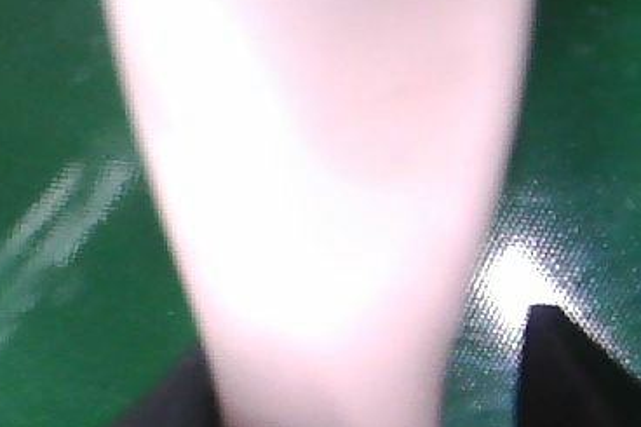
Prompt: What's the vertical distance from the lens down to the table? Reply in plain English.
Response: The camera is 0.129 metres above the table.

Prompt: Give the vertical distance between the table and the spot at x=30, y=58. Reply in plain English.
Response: Measured up from the table, the spot at x=30, y=58 is at 0.000 metres.

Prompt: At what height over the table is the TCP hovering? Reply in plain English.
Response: The tool tip's height over the table is 0.039 metres.

